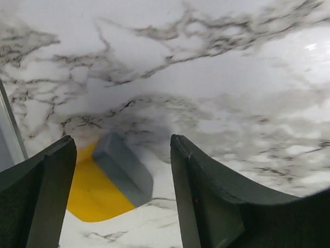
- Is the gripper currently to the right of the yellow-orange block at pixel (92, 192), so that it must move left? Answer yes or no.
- Yes
